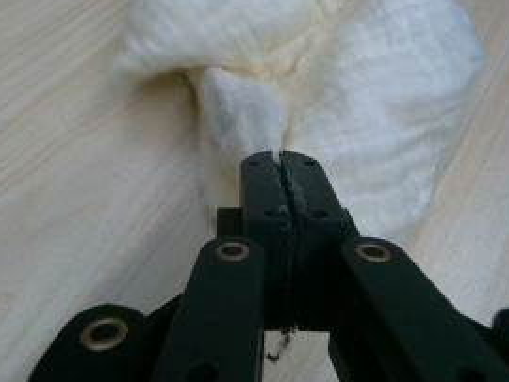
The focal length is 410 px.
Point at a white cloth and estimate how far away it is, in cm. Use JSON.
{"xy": [311, 25], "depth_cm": 17.1}
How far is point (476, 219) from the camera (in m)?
0.159
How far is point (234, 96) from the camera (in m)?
0.136
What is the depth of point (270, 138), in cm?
12.3
